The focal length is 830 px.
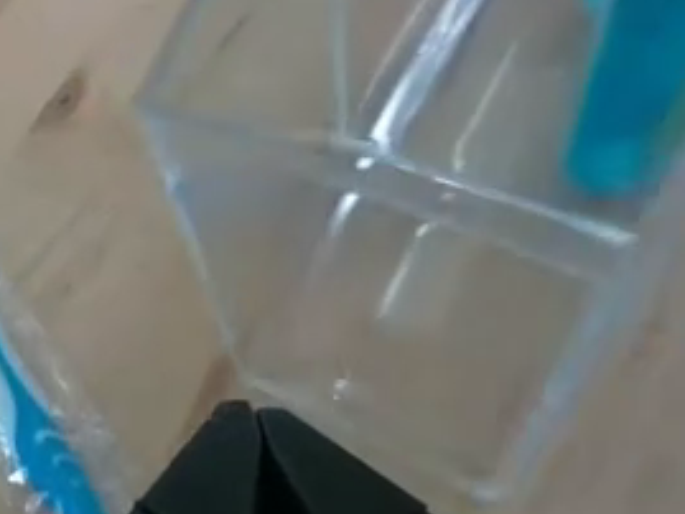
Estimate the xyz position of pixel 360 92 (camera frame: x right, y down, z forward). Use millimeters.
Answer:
(3, -37, 193)

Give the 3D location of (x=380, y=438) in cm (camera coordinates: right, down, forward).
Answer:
(0.6, 3.3, 15.0)

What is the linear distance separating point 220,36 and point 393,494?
150 mm

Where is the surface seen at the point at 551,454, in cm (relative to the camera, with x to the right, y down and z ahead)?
(3.5, 3.4, 14.9)

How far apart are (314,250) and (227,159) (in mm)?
31

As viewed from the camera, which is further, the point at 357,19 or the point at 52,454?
the point at 357,19

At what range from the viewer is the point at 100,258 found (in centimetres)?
17.1

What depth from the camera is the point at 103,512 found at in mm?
141

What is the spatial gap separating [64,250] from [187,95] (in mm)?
49

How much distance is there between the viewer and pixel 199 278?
0.168 m

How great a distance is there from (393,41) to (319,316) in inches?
2.91

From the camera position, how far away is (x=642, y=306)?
0.163 m

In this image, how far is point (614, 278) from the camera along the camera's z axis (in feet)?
0.546

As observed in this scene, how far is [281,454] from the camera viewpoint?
8.9cm

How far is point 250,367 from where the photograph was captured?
15.8 centimetres

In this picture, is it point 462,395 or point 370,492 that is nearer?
point 370,492

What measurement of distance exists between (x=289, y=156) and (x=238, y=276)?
0.032 meters

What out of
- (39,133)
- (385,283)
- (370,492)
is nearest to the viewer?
(370,492)

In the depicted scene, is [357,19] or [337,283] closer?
[337,283]

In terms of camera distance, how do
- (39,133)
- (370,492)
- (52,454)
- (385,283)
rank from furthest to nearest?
(39,133)
(385,283)
(52,454)
(370,492)

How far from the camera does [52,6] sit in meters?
0.214

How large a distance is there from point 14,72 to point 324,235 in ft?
0.310

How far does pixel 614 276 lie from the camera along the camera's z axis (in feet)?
0.547
